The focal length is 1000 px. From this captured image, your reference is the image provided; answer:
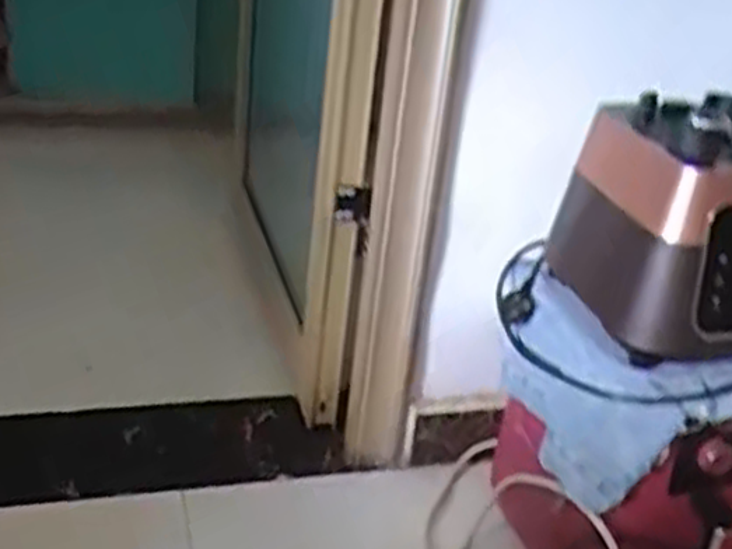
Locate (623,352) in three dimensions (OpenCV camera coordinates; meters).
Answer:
(0.244, 0.074, 0.950)

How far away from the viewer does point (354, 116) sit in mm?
1107

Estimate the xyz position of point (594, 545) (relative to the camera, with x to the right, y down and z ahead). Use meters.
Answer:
(0.233, 0.276, 1.022)

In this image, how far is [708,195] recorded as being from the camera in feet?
2.810

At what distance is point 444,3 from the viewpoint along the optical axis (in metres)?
0.994

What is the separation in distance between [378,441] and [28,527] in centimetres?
41.5

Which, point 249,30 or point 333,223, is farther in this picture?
point 249,30

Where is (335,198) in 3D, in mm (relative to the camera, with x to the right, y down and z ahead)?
(-35, -88, 1156)

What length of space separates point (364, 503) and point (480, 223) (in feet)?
1.182

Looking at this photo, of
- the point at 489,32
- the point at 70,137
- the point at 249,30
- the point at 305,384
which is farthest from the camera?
the point at 70,137

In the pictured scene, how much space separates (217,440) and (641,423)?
558mm

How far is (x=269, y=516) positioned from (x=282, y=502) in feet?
0.104

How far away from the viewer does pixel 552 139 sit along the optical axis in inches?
43.19

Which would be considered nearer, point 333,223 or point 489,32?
point 489,32

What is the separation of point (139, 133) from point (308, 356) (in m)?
1.169

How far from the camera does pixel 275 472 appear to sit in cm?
123.6

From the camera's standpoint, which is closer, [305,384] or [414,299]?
[414,299]

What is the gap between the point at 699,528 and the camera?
0.999 meters

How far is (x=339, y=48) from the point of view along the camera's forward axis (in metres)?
1.080

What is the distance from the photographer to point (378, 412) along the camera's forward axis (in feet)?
4.037

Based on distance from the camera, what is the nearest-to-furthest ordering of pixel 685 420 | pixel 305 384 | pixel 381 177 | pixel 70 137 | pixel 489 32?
1. pixel 685 420
2. pixel 489 32
3. pixel 381 177
4. pixel 305 384
5. pixel 70 137

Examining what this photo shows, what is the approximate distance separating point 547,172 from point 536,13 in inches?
7.53

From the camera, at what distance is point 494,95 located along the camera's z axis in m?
1.059
